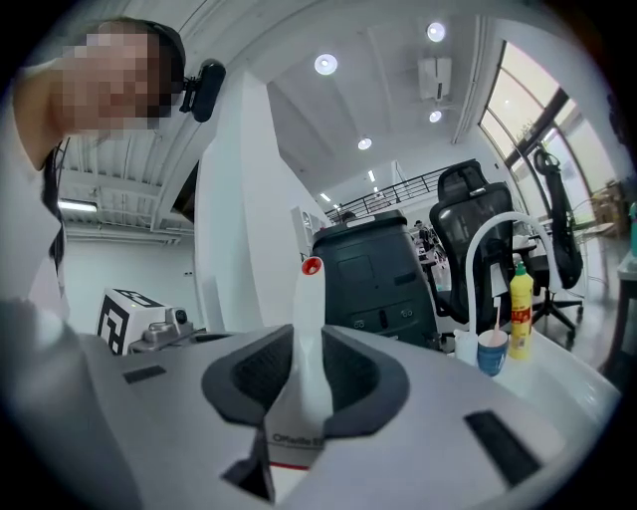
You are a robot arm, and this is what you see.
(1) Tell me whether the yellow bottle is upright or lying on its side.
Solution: The yellow bottle is standing upright.
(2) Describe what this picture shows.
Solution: A gripper holds a white item with a red-ringed tip in a bright white room, with a black office chair, a yellow bottle and a person with a blurred face in view.
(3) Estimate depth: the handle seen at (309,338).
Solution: Roughly 0.100 m.
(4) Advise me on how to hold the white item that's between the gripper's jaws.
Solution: Grip it firmly by its slim section.
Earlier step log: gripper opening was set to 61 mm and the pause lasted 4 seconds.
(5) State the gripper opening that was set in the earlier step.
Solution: The gripper opening was set to 61 mm.
